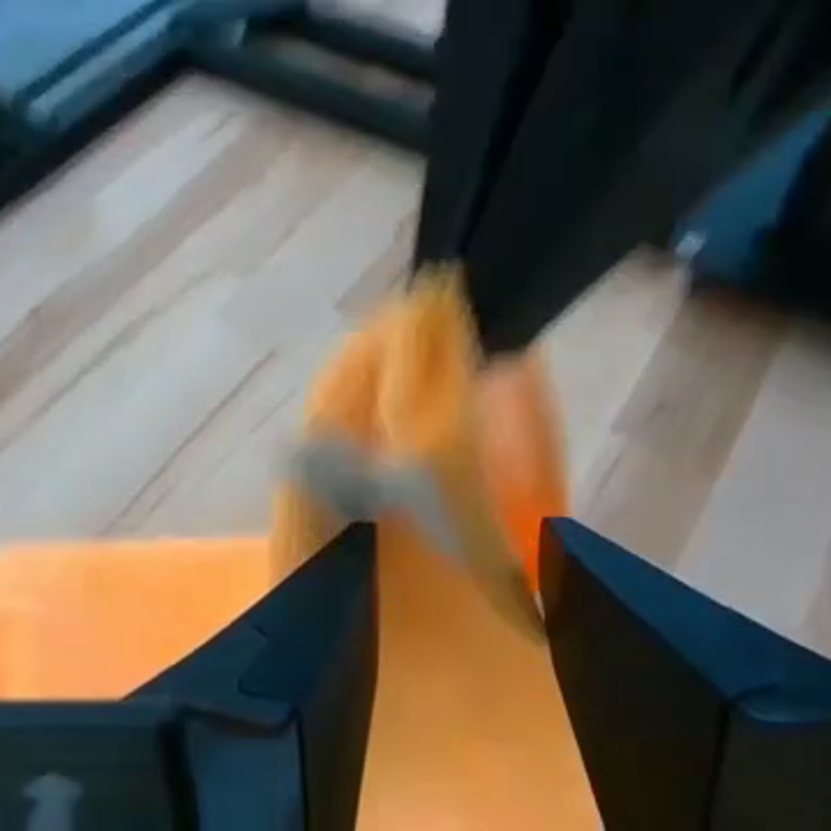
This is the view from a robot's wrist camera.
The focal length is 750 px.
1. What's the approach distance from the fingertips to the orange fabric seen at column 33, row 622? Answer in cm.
Approx. 11.1 centimeters.
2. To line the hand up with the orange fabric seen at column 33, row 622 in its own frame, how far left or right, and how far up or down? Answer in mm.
127 millimeters to the left, 90 millimeters down.
